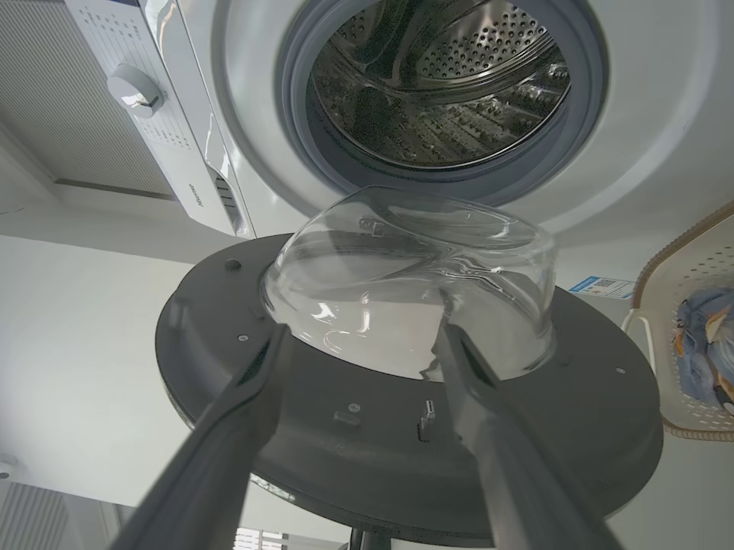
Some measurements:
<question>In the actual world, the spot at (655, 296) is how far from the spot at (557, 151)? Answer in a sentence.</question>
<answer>As the crow flies, the spot at (655, 296) to the spot at (557, 151) is 0.245 m.</answer>
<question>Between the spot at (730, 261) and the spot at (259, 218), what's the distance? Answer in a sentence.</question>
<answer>From the spot at (730, 261) to the spot at (259, 218) it is 0.627 m.</answer>
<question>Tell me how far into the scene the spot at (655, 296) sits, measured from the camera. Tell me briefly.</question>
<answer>The depth at the spot at (655, 296) is 0.490 m.</answer>
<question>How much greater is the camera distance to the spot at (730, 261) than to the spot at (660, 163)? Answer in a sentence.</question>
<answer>Taking the spot at (660, 163) as the reference, the spot at (730, 261) is farther away by 0.063 m.</answer>
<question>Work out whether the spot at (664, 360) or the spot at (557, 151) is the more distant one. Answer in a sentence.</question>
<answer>Checking the spot at (664, 360) against the spot at (557, 151), the farther from the camera turns out to be the spot at (664, 360).</answer>
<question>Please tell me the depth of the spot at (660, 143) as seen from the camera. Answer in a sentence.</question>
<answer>The camera is separated from the spot at (660, 143) by 0.367 m.</answer>
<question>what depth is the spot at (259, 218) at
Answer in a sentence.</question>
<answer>The spot at (259, 218) appears at a camera distance of 0.610 m.</answer>
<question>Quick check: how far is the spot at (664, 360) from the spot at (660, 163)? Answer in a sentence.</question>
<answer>The spot at (664, 360) and the spot at (660, 163) sit about 0.244 m from each other.</answer>
